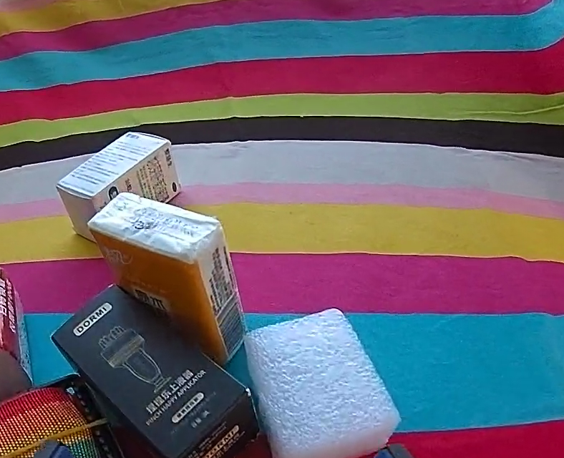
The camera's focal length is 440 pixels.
orange box in view = Y
white foam block visible = Y
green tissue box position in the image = Not in view
black box (x, y) = (157, 382)
real distance the rainbow roll seen at (13, 454) to the spot at pixel (411, 384) = 173 mm
the spot at pixel (140, 345) camera depth = 160 mm
camera-to-spot at pixel (83, 109) distance = 426 mm
